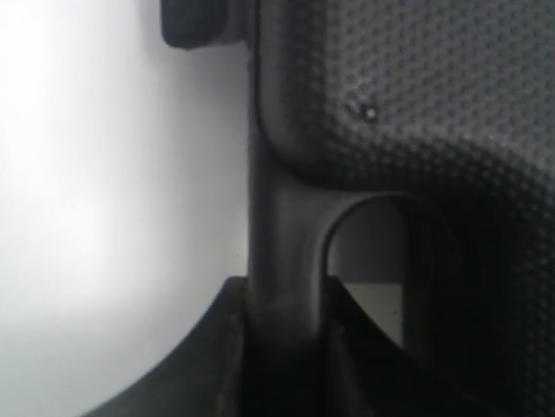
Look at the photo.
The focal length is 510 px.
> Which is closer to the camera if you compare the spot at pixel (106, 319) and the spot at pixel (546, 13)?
The spot at pixel (546, 13)
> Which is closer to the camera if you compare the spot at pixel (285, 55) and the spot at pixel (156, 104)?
The spot at pixel (285, 55)
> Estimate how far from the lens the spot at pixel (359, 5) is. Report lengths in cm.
Approximately 7.2 cm
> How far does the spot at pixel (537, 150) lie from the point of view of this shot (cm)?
Approximately 7.6 cm
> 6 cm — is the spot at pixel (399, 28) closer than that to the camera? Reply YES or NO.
NO
